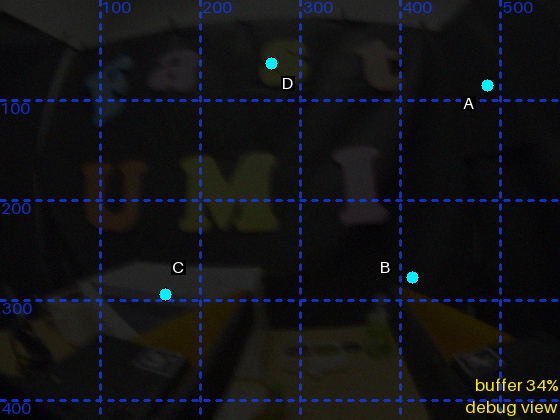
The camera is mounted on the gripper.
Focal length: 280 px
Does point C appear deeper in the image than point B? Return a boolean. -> false
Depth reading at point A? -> 0.659 meters
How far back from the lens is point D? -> 0.924 meters
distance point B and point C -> 0.822 meters
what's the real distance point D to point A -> 0.833 meters
